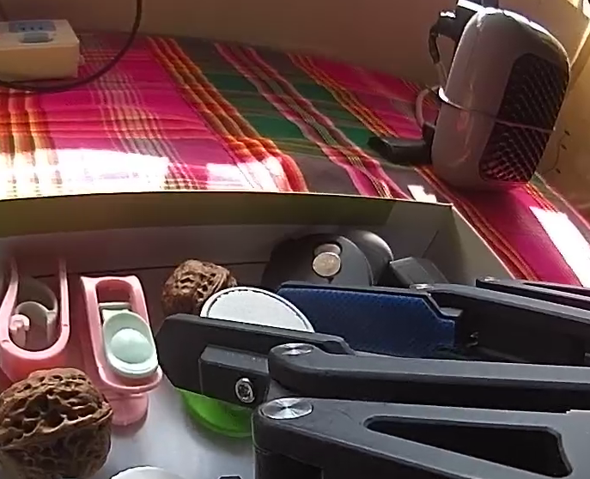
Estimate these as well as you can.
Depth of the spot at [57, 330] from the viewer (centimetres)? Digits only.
13.8

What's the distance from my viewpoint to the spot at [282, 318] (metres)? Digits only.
0.147

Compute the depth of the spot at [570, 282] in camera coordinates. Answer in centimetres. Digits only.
33.2

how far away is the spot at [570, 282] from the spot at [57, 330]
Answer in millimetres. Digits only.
324

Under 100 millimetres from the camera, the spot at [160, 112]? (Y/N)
N

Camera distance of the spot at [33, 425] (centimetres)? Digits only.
10.3

